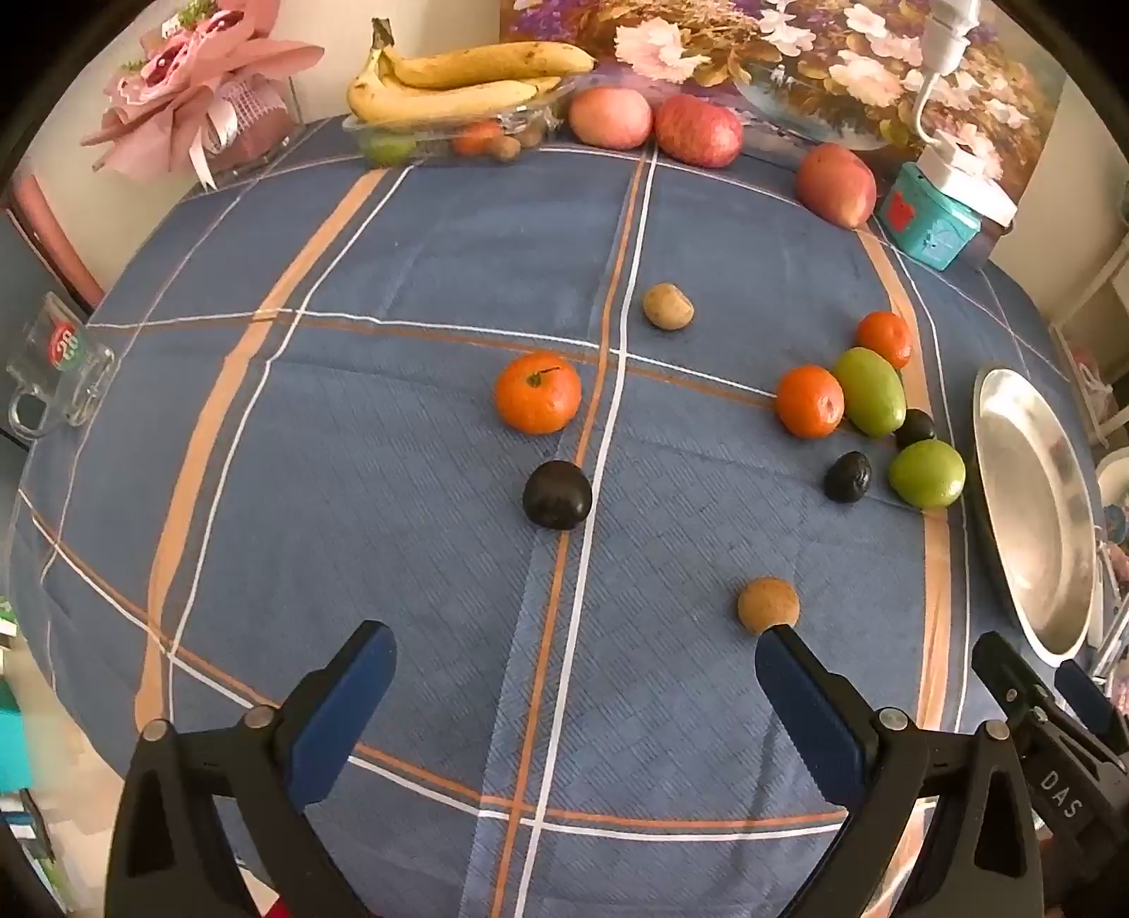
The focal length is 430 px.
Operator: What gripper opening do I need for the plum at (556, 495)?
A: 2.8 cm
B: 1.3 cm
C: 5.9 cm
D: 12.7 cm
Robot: A
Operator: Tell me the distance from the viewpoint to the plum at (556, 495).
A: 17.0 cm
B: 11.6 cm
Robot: A
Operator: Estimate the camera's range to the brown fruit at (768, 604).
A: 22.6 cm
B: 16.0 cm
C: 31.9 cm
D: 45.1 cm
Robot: B
